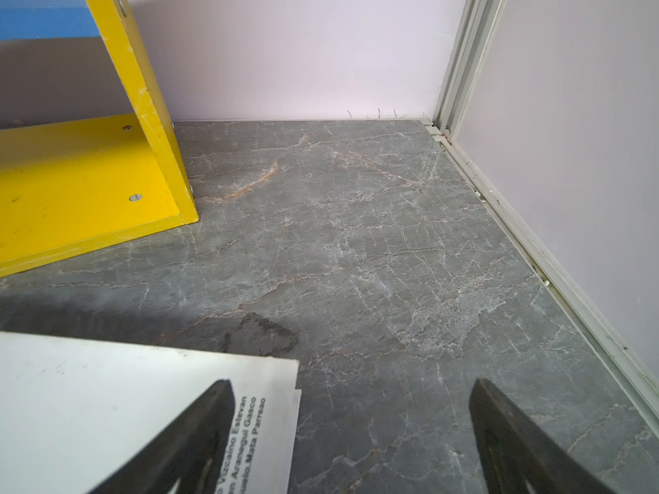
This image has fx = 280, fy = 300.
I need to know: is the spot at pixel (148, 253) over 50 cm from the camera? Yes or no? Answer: No
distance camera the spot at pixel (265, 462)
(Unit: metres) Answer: The depth is 0.11 m.
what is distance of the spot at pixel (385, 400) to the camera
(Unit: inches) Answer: Looks like 7 in.
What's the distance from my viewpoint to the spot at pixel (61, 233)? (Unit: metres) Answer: Depth: 0.23 m.
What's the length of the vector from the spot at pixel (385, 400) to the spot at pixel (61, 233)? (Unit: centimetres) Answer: Roughly 27 cm.
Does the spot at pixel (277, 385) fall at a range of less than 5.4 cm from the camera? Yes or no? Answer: No
